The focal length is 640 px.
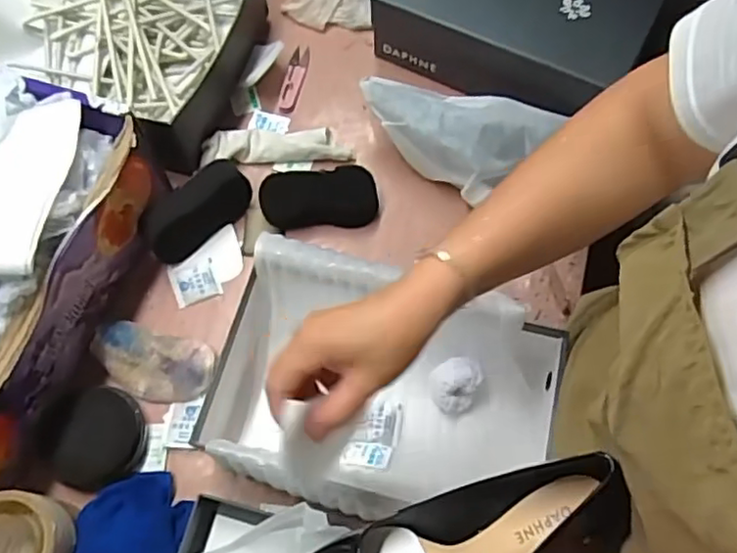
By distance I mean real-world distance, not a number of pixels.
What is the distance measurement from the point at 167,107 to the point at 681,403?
0.646 meters

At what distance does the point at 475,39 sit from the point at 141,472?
559 millimetres

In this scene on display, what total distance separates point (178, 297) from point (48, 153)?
0.194 metres

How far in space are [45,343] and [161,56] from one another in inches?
15.15

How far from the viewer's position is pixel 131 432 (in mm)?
601

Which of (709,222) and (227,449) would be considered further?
(227,449)

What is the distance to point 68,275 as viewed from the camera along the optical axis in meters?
0.565

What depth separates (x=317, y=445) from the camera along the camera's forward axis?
43.3 centimetres

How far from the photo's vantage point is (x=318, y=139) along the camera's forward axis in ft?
2.384

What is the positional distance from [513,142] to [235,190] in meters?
0.301

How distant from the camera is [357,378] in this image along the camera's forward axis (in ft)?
1.349

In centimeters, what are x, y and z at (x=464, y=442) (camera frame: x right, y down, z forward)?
(9.3, 16.0, 62.1)

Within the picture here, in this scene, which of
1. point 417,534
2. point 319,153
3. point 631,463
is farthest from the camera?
point 319,153

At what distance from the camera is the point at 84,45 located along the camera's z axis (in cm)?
75.4

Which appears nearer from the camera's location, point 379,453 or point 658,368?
point 658,368

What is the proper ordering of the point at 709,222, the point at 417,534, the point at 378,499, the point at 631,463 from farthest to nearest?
the point at 378,499 > the point at 417,534 > the point at 631,463 > the point at 709,222

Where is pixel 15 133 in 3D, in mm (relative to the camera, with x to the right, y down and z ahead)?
(-326, -132, 583)

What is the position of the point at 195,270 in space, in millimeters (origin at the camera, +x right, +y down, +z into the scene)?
(-186, -7, 684)

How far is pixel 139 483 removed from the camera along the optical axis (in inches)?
23.44

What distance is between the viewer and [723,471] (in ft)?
0.836

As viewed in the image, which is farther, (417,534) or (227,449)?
(227,449)

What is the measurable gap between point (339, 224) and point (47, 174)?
0.293 metres

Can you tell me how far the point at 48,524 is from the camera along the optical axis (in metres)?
0.526
